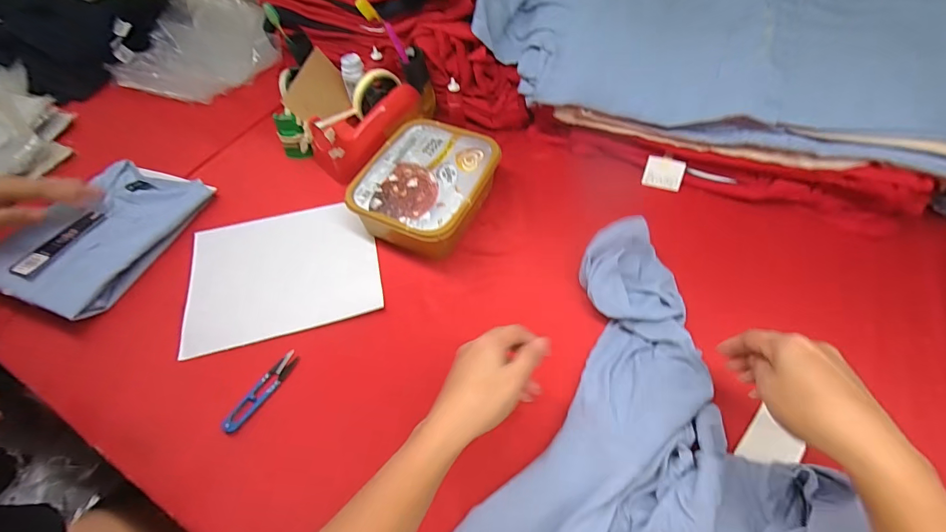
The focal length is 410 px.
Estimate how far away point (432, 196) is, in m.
0.558
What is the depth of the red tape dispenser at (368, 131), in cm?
64.7
